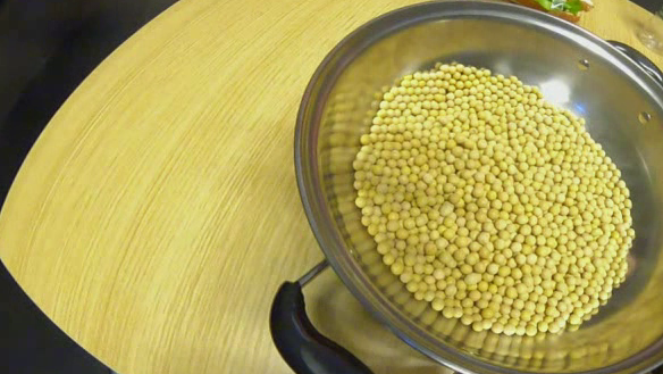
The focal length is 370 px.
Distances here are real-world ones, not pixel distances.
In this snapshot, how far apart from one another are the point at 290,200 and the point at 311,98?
0.078m

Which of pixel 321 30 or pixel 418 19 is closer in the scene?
pixel 418 19

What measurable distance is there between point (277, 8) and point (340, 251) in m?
0.308

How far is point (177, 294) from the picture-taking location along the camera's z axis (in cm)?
18.3

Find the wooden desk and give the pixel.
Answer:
(152,167)

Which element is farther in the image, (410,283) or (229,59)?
(229,59)

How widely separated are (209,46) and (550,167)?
0.297m

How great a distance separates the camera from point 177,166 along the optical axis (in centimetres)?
22.6

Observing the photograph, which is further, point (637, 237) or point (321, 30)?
point (321, 30)

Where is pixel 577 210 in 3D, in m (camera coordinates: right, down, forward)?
(0.139, 0.014, 0.172)

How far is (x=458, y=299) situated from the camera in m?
0.156

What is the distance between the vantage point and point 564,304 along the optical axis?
0.480 ft

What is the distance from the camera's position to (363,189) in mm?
186

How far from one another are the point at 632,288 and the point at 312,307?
17.9 centimetres

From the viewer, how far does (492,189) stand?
18.3 cm

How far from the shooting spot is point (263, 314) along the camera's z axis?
17.9 cm

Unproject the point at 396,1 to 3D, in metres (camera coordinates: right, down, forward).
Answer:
(0.048, -0.220, 0.336)

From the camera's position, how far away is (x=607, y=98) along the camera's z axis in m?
0.193
